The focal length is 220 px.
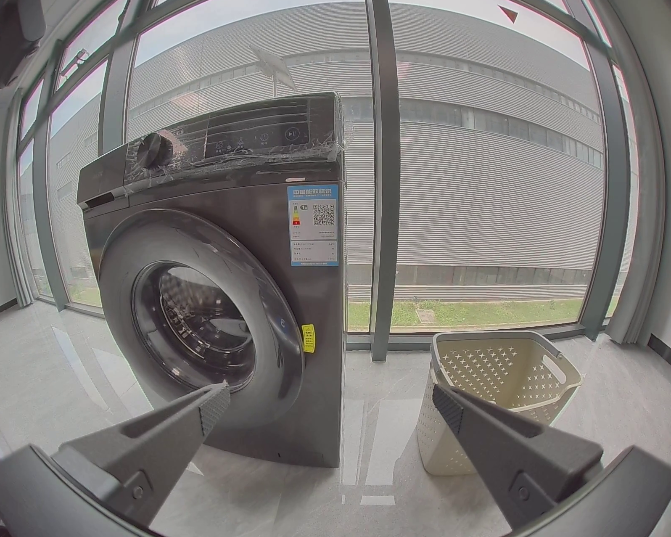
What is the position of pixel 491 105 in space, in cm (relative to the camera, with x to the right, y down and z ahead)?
(68.1, -70.9, 69.8)

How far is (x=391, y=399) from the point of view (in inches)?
28.95

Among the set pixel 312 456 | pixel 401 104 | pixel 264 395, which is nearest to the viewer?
pixel 264 395

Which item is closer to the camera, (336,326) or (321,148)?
(321,148)

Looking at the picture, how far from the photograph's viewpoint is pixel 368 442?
1.858ft

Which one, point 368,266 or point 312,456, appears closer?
point 312,456

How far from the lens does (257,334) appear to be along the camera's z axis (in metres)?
0.342

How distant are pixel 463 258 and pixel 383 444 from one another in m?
0.811

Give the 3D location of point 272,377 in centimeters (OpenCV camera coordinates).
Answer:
(-11.8, 20.7, 37.7)

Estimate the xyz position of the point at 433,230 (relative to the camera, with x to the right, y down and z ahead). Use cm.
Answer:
(41.3, -16.1, 87.9)

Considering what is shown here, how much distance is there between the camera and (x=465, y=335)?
1.810 feet

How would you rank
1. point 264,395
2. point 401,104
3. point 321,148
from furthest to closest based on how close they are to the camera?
point 401,104 > point 264,395 > point 321,148

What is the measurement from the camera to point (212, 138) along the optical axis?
10.00 inches

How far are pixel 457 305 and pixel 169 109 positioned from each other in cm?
177.6

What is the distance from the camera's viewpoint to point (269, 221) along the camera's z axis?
28.8 cm

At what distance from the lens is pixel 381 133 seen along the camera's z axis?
2.339ft

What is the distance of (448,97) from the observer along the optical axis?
2.314 ft

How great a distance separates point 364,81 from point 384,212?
595 mm

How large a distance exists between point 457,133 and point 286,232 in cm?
89.2

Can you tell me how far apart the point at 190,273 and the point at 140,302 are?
0.490 ft

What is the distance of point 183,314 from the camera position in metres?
0.419

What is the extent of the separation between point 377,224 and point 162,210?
28.61 inches
